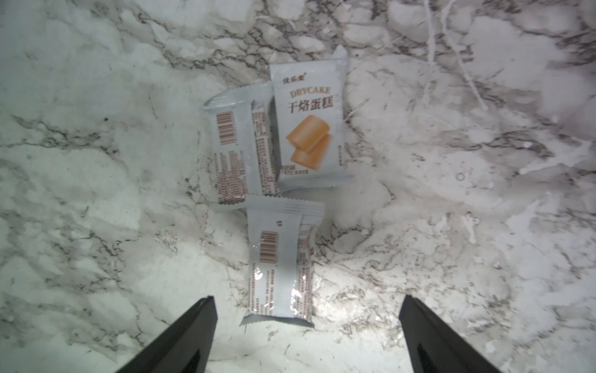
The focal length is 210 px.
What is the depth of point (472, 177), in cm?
14.4
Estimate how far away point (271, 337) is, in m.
0.16
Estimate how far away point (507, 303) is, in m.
0.14
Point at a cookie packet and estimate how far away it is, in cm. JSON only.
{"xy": [284, 220], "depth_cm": 13.6}
